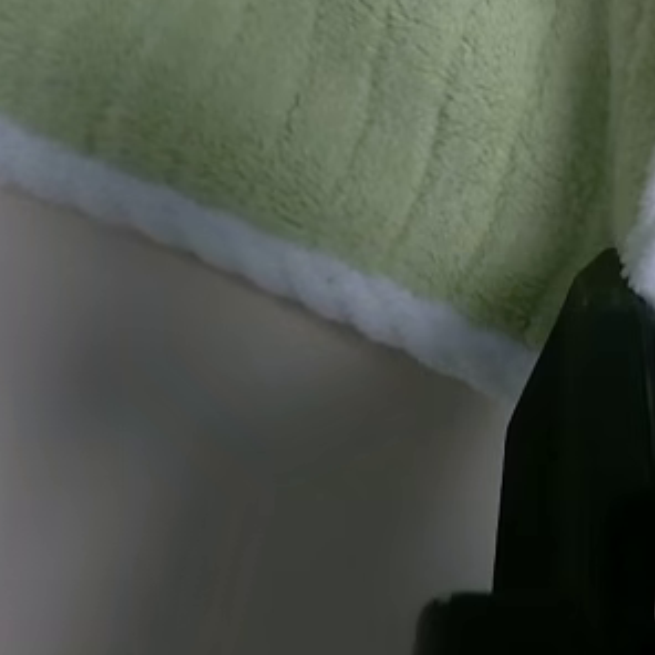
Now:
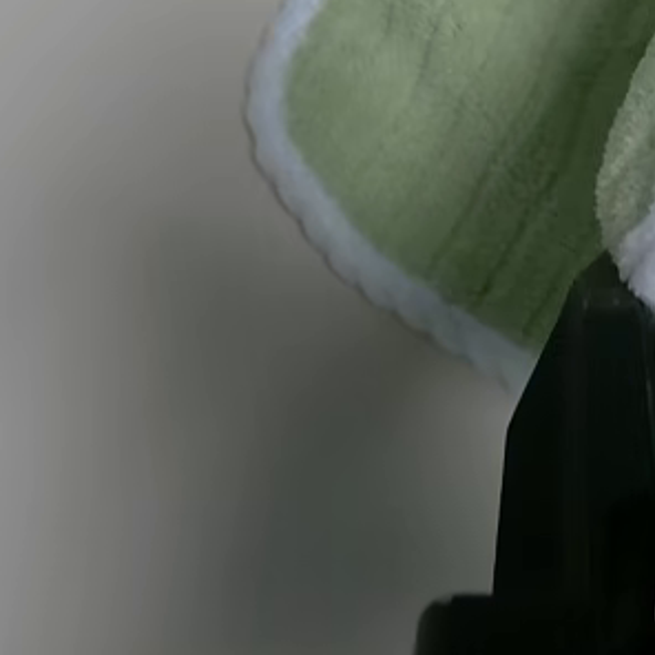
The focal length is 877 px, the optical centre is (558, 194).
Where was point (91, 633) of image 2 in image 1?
out of view
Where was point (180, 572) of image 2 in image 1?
out of view
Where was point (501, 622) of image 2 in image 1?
on the gripper
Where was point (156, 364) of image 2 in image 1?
out of view
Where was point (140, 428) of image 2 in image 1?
out of view
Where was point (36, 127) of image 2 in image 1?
out of view
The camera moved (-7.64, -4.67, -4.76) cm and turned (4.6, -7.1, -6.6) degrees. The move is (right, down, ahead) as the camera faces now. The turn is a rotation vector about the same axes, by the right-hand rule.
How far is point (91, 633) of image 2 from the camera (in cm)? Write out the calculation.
In image 1: out of view, so can't triangulate
Depth by eye ≈ 17.7 cm
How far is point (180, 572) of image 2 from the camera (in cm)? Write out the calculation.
In image 1: out of view, so can't triangulate
Depth by eye ≈ 18.1 cm
